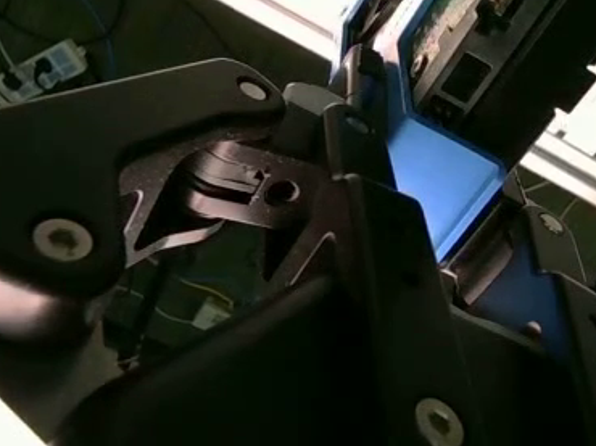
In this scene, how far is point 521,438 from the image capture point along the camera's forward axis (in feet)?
0.261

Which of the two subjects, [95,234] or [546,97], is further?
[546,97]

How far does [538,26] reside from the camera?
115 mm

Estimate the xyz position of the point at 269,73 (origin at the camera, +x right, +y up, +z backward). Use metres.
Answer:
(-0.059, 0.323, -1.359)

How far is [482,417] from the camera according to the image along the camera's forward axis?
0.236 ft

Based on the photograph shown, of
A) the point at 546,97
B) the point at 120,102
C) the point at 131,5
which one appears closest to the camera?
the point at 120,102

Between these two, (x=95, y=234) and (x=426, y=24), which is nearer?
(x=95, y=234)

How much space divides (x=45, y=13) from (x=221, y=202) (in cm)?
138.2

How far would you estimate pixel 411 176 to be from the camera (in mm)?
131

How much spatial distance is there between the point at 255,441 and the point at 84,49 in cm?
142.6

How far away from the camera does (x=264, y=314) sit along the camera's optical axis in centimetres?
8.0

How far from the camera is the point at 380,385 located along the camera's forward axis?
0.228 ft

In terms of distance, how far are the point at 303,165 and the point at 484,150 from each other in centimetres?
4.1

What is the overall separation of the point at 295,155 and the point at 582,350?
2.21 inches

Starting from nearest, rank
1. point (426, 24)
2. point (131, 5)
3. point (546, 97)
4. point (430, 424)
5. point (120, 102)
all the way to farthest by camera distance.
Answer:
point (430, 424) < point (120, 102) < point (546, 97) < point (426, 24) < point (131, 5)

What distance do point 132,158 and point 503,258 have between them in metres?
0.074

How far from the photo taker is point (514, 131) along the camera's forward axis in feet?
0.414

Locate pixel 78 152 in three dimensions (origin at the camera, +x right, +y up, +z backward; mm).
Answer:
(-28, 9, -83)

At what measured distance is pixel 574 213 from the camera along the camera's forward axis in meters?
1.505

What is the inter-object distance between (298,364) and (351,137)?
0.163ft

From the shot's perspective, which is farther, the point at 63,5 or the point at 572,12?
the point at 63,5

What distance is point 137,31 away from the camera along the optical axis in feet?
4.362

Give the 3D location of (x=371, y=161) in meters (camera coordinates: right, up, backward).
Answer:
(0.013, 0.011, -0.109)
